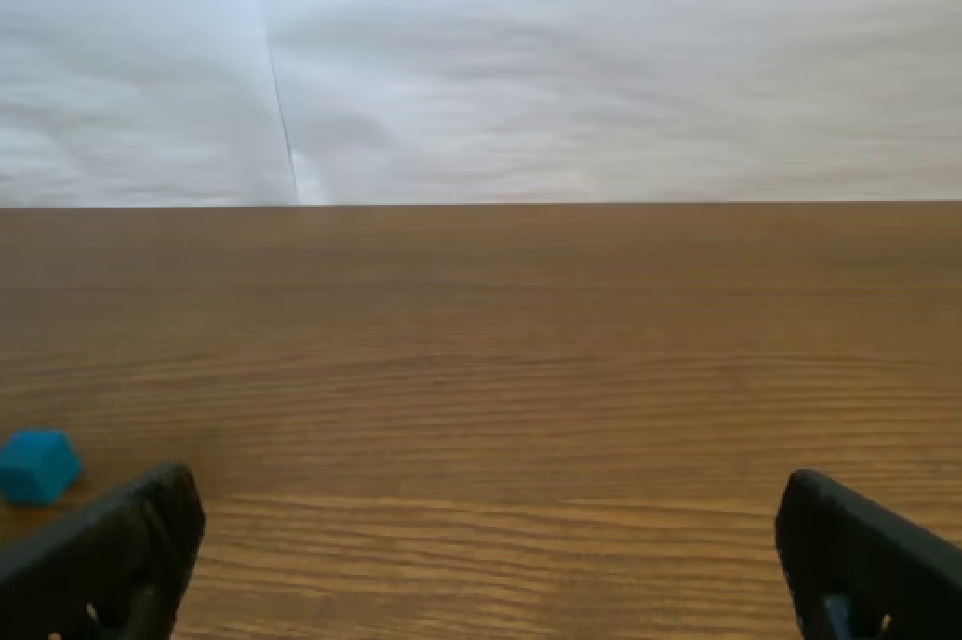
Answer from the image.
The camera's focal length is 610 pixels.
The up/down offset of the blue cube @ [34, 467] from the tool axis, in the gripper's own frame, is 5.6 inches down.
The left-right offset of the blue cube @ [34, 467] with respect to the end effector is 9.2 inches to the left.
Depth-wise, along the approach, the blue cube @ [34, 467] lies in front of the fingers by 6.2 inches.
